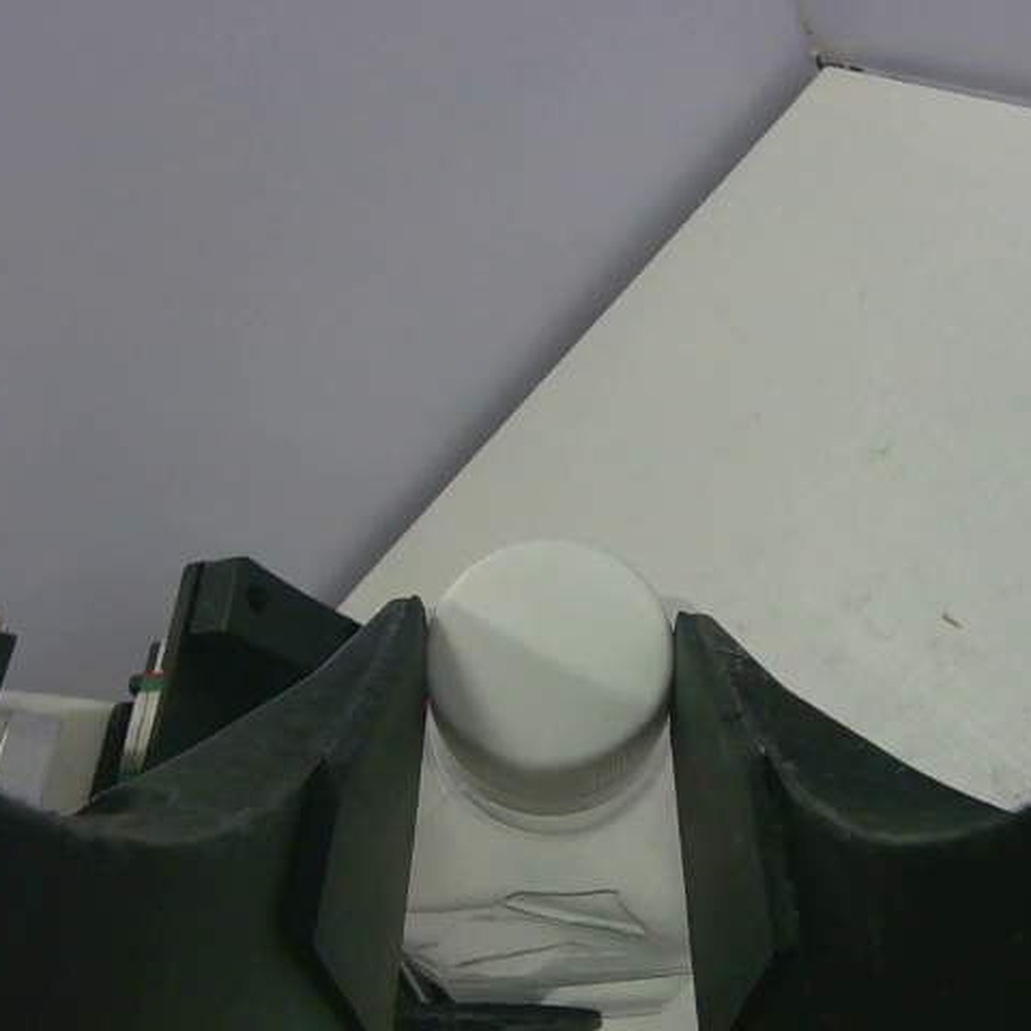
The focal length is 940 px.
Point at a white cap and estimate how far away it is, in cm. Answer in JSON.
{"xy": [546, 666], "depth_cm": 14.6}
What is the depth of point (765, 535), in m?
0.606
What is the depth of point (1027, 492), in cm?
53.6
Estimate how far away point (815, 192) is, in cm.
73.3
